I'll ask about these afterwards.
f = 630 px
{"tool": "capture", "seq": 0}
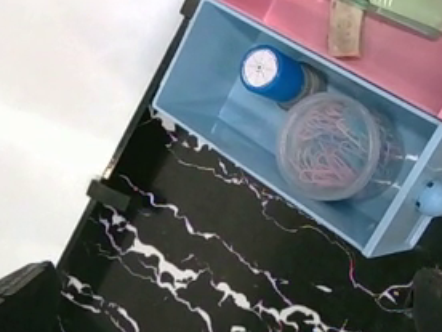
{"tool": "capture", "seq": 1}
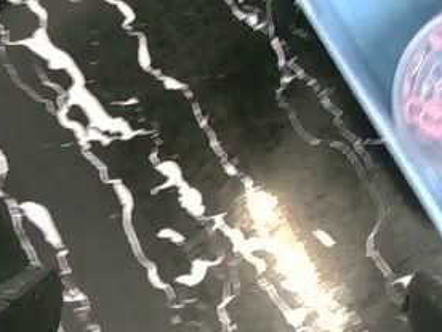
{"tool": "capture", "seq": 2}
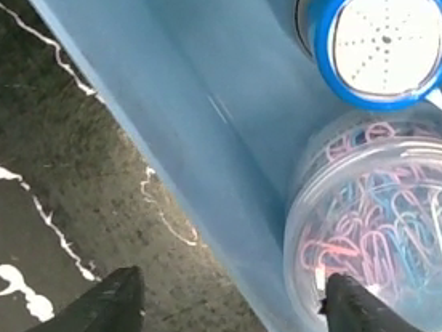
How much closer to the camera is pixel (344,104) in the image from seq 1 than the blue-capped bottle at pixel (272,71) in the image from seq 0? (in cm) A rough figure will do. 9 cm
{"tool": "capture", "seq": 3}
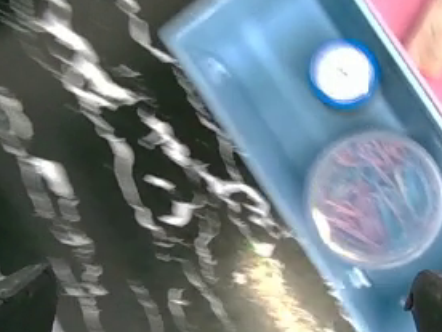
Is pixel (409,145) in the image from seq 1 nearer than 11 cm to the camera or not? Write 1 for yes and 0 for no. 0
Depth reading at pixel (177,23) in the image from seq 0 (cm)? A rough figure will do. 44 cm
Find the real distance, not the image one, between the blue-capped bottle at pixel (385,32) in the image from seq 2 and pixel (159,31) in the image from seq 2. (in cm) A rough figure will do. 8 cm
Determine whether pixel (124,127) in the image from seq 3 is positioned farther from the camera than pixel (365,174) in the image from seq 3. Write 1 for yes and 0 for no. 1
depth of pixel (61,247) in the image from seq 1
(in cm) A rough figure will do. 30 cm
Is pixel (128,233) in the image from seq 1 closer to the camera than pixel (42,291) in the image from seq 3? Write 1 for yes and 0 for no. 0
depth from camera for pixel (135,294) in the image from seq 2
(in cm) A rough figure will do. 13 cm
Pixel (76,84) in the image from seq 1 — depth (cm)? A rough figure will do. 28 cm
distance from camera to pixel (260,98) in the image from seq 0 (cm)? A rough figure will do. 43 cm
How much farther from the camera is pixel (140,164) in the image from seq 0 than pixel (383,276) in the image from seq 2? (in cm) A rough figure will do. 32 cm
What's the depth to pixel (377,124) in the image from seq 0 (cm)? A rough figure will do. 34 cm
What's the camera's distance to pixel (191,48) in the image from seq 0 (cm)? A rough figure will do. 39 cm
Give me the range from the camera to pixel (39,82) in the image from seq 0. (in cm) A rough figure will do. 45 cm
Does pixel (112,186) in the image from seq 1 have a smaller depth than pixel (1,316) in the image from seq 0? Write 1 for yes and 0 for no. 0
